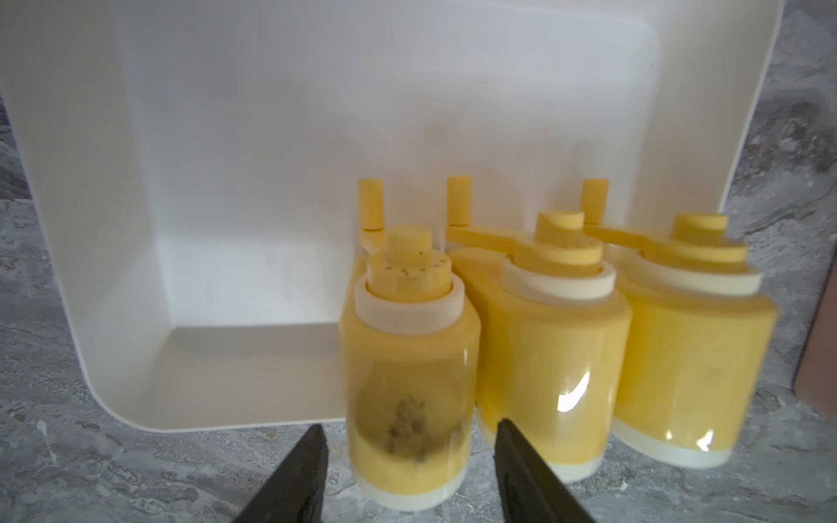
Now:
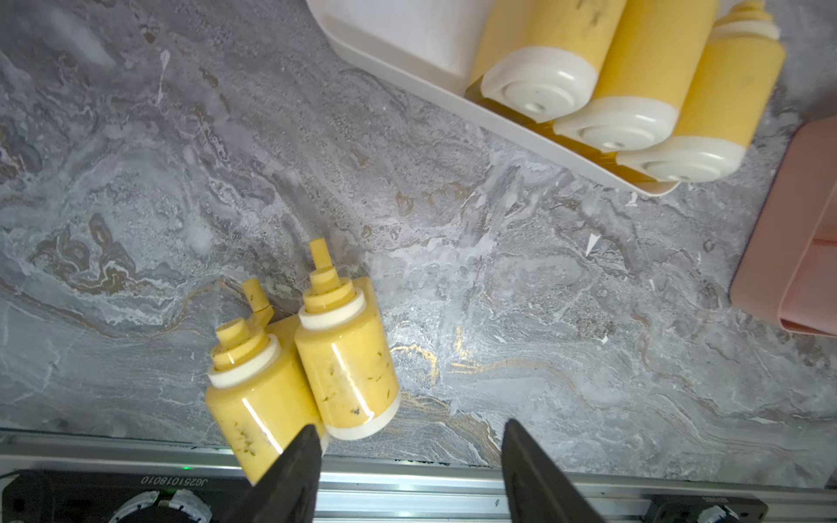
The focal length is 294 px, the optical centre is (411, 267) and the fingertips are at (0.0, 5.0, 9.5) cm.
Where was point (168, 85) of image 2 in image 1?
[56, 446]
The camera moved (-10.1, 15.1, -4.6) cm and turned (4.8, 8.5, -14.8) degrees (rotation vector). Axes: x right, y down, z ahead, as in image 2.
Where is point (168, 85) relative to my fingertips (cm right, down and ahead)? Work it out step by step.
Same point in image 1: (56, 446)
Lens distortion: small
With the camera's turn undone = (56, 446) rotated by (-4.8, -8.5, 14.8) degrees = (-154, 397)
Shift in x = -154 - 168 = -322 px
Pixels from centre = -154 - 411 = -565 px
Depth = (focal length * move right - pixels from centre * move ahead) / shift = (294 * (-10.1) - (-565) * (-4.6)) / (-322) = (-2969.4 - 2599) / (-322) = -5568.4 / (-322) = 17.3 cm
Right of the camera: about -14.3 cm
Down from the camera: about -10.1 cm
From the fingertips = (right, down, depth) - fingertips = (-14.3, -10.1, 17.3) - (0.0, 5.0, 9.5) = (-14.3, -15.1, 7.8) cm
Between the fingers? no
